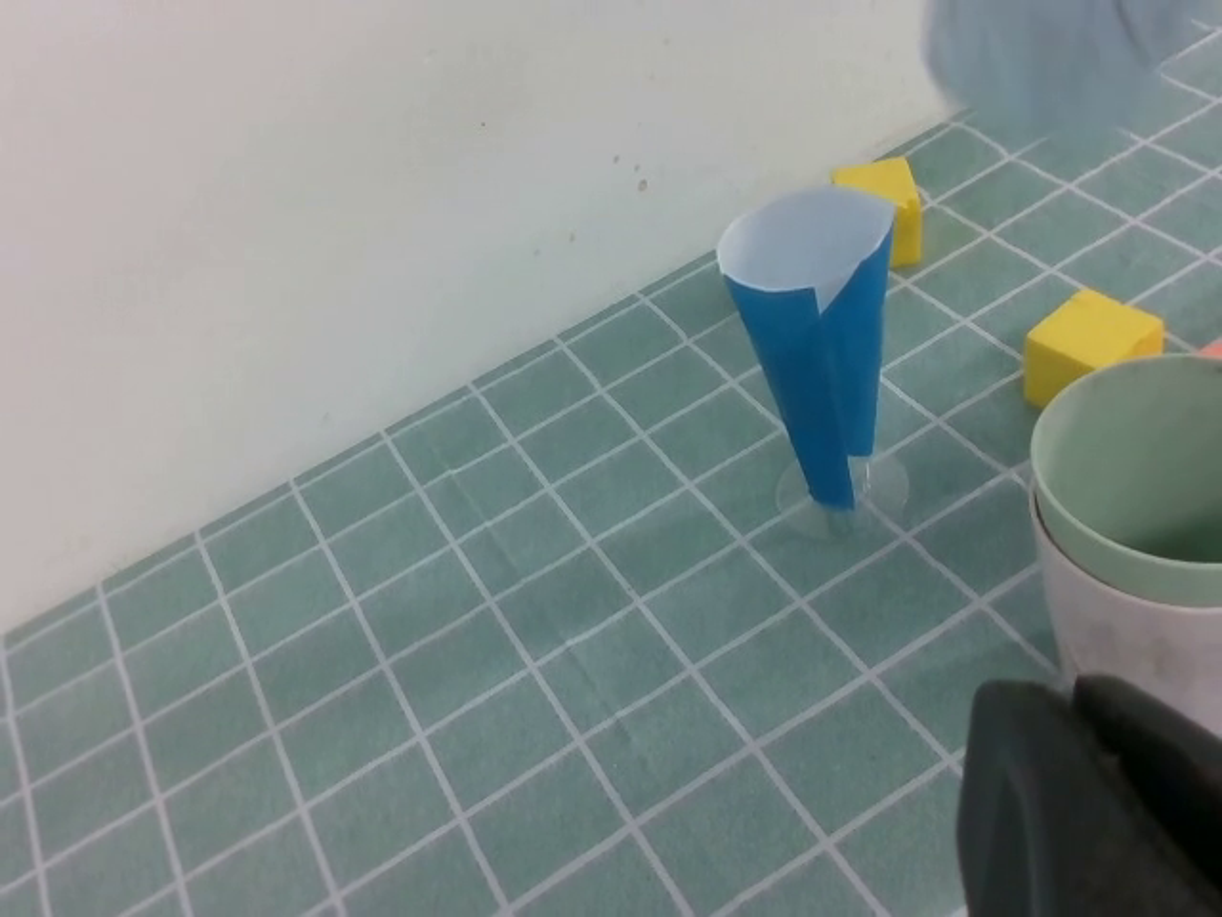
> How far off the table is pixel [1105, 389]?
100 millimeters
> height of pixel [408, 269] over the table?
71 millimeters
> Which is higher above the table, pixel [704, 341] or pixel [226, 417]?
Pixel [226, 417]
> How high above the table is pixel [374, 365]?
33 millimeters
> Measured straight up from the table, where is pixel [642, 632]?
0 millimeters
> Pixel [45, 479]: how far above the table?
60 millimeters
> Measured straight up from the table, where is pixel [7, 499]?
61 millimeters
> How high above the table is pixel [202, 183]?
149 millimeters
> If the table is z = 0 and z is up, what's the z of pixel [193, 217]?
138 millimeters
